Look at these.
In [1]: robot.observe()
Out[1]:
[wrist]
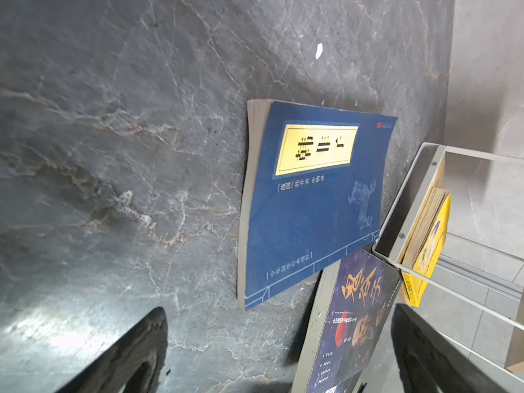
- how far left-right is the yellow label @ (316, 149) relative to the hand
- It comes to 26mm right.
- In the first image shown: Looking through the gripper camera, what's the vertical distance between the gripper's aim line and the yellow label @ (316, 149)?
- 31mm up in the tool frame.
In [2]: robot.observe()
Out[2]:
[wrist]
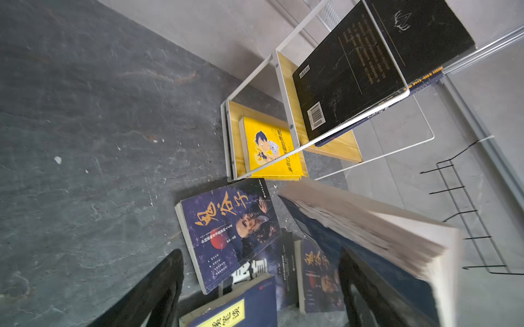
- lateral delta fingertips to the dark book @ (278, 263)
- I'd say 41mm right.
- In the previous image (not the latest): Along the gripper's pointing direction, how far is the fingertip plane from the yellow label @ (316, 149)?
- Around 104mm forward.
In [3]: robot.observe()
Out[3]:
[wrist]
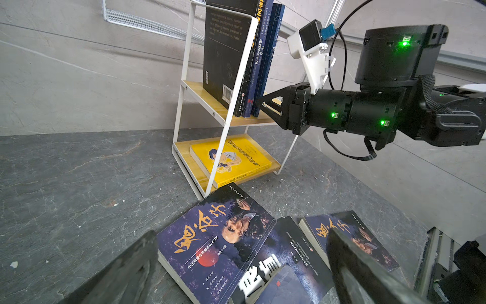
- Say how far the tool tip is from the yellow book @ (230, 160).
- Close to 388mm.
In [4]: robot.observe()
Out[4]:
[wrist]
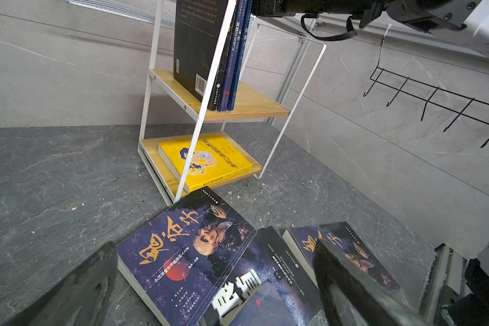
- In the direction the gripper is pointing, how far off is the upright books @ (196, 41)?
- 300mm or so.
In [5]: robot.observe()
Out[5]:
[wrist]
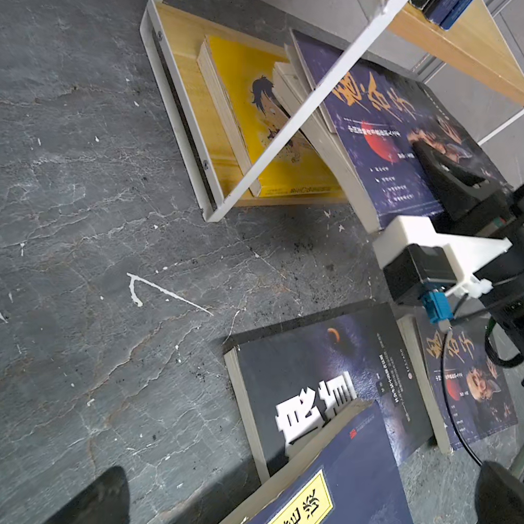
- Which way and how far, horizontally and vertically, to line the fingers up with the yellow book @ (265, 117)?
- 36mm left and 76mm up, roughly.
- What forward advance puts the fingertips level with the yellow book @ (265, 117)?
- Looks like 305mm.
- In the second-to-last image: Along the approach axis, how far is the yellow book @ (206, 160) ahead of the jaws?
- Close to 359mm.
